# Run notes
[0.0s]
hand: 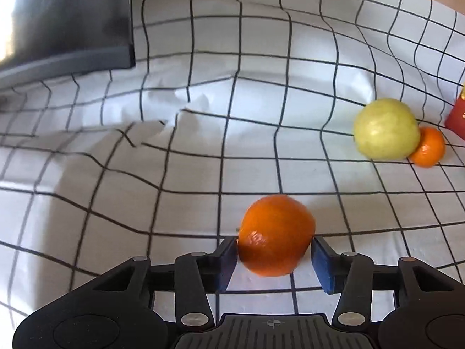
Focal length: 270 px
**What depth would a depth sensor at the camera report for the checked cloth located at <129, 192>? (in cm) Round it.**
Around 17 centimeters.

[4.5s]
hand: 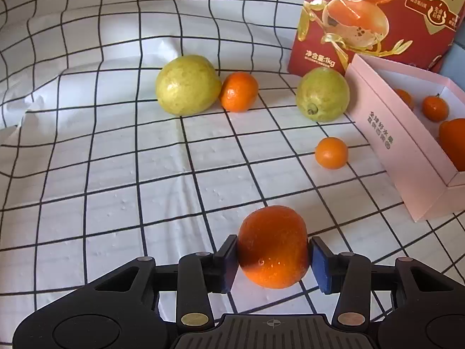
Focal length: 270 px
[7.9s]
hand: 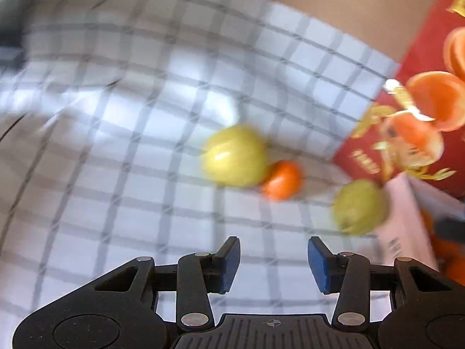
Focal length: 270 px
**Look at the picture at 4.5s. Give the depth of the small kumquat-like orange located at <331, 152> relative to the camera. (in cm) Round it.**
Around 23 centimeters.

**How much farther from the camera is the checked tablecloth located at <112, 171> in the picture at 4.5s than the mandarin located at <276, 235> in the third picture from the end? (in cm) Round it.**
7 centimeters.

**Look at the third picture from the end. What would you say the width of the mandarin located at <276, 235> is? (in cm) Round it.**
Around 4 centimeters.

